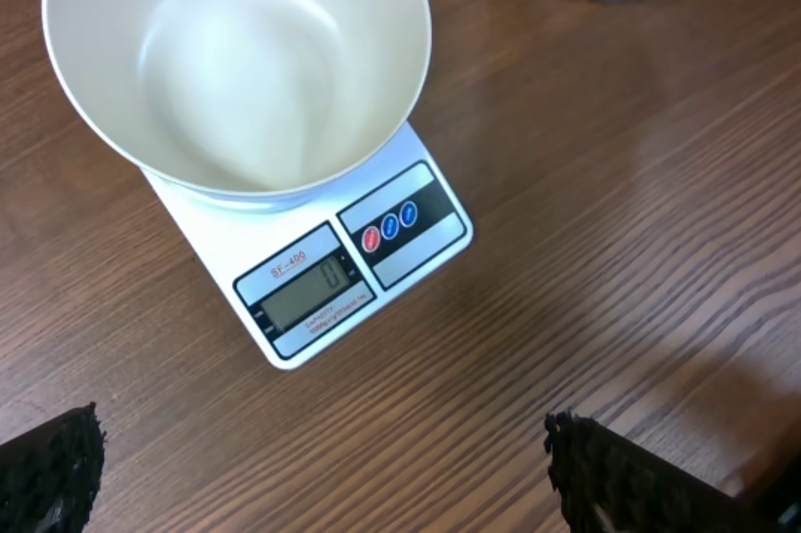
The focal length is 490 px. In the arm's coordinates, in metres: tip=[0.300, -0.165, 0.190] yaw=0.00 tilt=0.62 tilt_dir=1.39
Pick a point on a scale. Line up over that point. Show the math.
Scale: at (352, 265)
Where the gripper would land: (293, 371)
Offset right in the picture ≈ 0.033 m
Offset up in the picture ≈ 0.062 m
Picture right, in the arm's axes = (cos(yaw), sin(yaw)) = (cos(0.00), sin(0.00)) = (1.000, 0.000)
Picture up, in the arm's axes = (-sin(yaw), cos(yaw)) = (0.000, 1.000)
Move = offset right × picture right + offset up × picture up = 0.033 × (1.000, 0.000) + 0.062 × (0.000, 1.000) = (0.033, 0.062) m
New position = tip + move = (0.300, -0.165) + (0.033, 0.062) = (0.333, -0.103) m
Distance to move = √(0.033² + 0.062²) = 0.070 m
Lined up already (within 0.02 m)? 0.070 ≥ 0.02, so no
